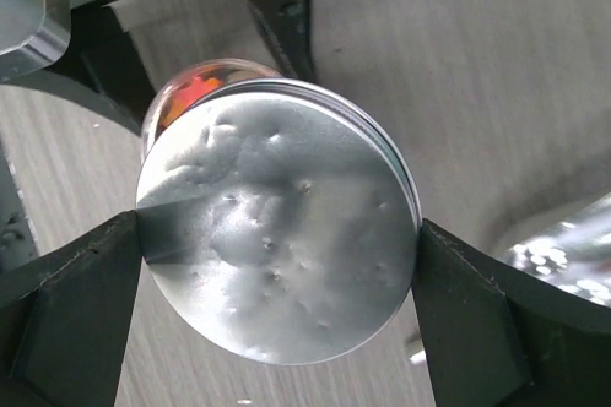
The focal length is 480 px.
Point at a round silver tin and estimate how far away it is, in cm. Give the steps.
Location: (277, 202)
Opposite edges: (193, 105), (368, 339)
Span in the image = √((368 − 193)² + (339 − 105)²) = 292 px
True span ≈ 8.0 cm
Distance from the camera = focal length × true span ÷ span in the image = 480 × 8.0 ÷ 292 = 13.2 cm
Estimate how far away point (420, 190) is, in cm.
28.0
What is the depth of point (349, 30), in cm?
26.8
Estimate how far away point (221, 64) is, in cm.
23.1
